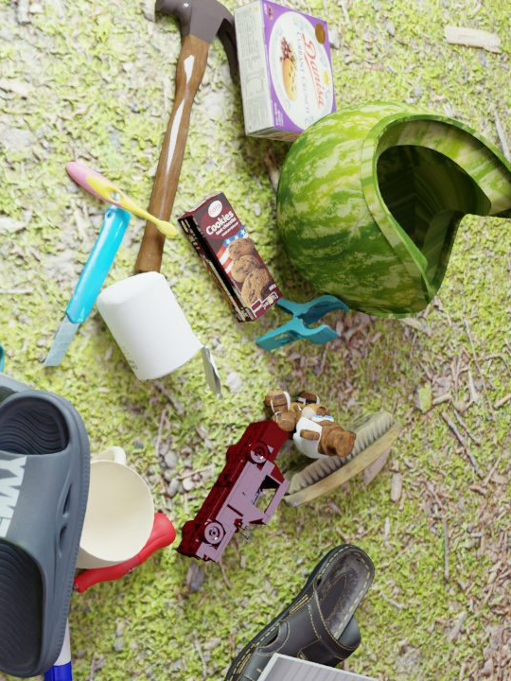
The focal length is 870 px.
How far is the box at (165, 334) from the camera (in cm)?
90.5
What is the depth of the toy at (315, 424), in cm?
99.2
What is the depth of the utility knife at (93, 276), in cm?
89.9
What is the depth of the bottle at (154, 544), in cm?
89.8
